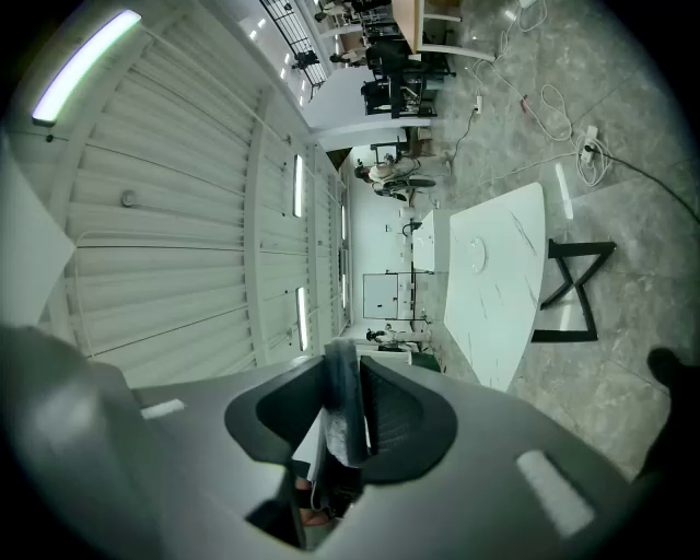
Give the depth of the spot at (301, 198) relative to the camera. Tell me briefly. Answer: Maybe 3.68 m.
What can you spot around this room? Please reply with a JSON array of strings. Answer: ["white table", "round white plate", "ceiling lights", "cables", "tiled floor", "chairs", "bicycle", "gripper"]
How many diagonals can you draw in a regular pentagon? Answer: A regular pentagon has five diagonals.
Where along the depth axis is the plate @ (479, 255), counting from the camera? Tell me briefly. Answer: It's about 0.64 m away.
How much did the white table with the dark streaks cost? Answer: Can't tell from a photo
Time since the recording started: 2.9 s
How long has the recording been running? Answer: The recording has been running for 2.9 s.
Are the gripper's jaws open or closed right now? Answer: They look closed or nearly closed
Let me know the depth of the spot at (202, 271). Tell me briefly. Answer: 1.50 m or so.
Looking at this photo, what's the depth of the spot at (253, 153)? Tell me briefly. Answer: Its depth is about 1.93 m.
